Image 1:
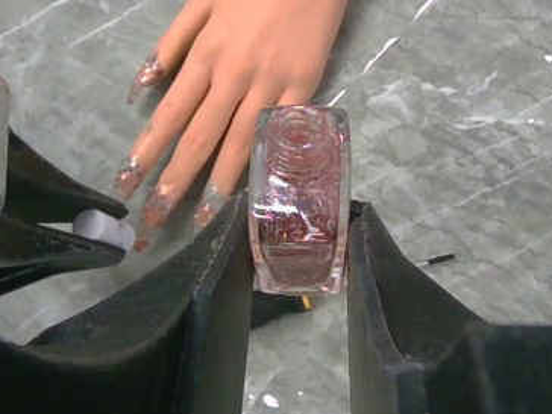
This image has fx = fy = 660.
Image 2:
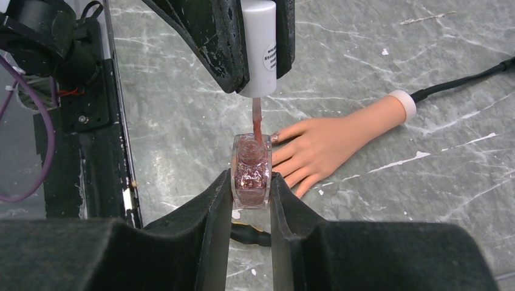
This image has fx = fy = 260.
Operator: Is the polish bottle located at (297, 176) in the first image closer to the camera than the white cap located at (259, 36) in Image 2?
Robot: No.
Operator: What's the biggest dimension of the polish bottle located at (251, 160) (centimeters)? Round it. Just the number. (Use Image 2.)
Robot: 4
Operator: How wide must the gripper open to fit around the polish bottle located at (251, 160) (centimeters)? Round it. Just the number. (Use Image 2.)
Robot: 2
